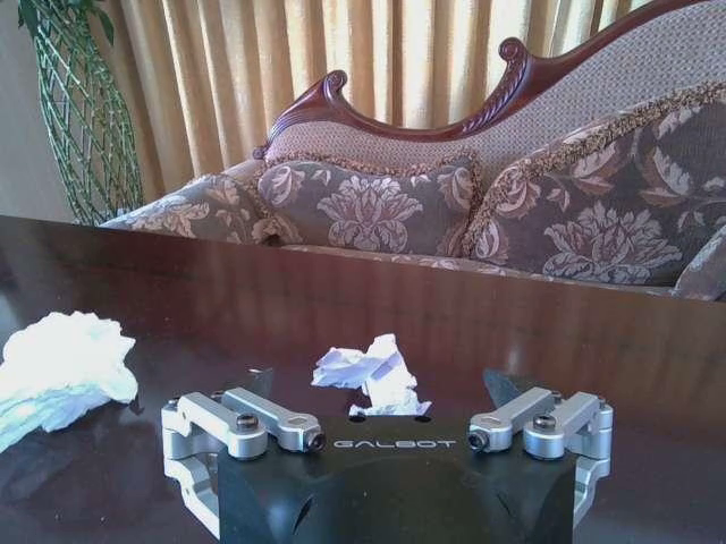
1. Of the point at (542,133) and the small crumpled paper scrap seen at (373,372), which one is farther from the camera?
The point at (542,133)
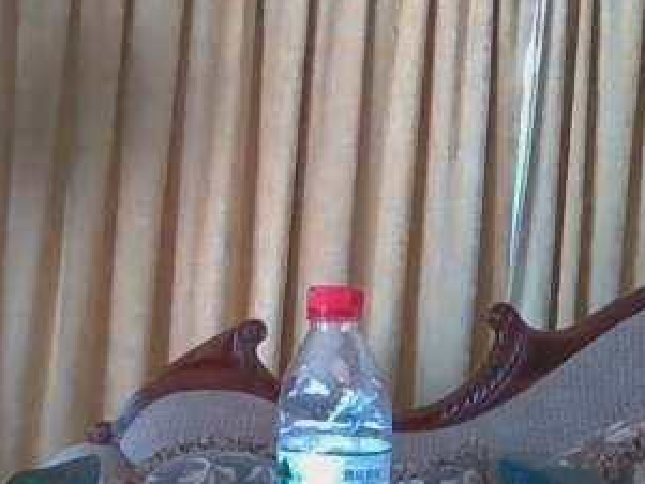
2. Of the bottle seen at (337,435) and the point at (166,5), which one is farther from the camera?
The point at (166,5)
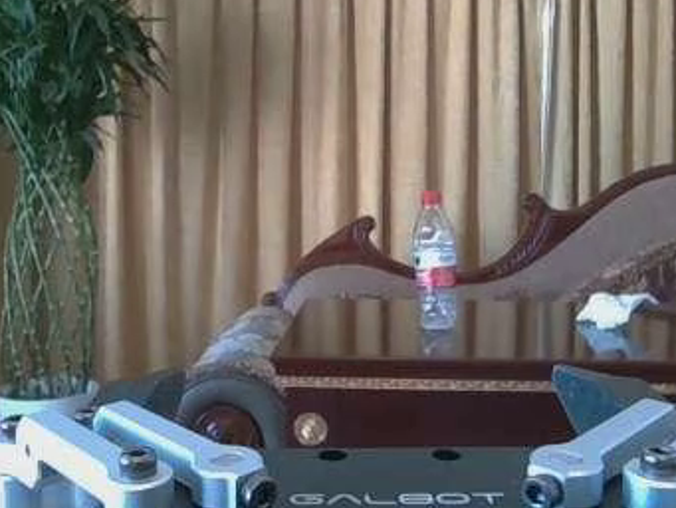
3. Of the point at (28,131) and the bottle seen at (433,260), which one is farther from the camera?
The point at (28,131)
